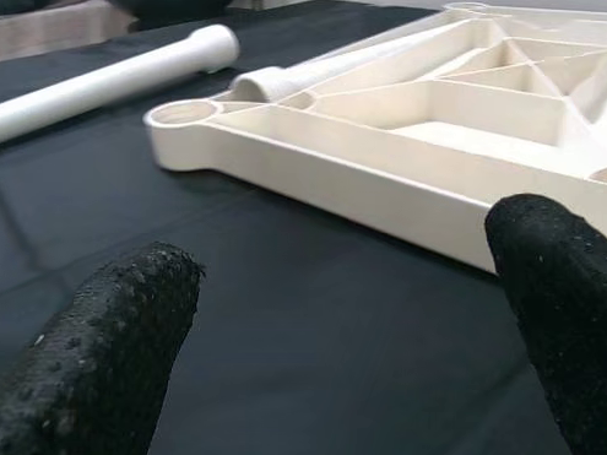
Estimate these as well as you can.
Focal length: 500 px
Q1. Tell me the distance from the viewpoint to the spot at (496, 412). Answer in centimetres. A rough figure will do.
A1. I'd say 18 cm.

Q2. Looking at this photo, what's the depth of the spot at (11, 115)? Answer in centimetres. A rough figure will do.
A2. About 42 cm.

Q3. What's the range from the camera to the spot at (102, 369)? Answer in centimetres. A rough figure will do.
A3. Its depth is about 7 cm.

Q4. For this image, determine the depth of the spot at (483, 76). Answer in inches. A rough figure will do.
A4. Depth: 16 in.

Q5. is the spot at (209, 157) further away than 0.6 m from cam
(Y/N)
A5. N.

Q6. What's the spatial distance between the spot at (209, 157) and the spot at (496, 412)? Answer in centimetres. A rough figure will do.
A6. That's roughly 25 cm.

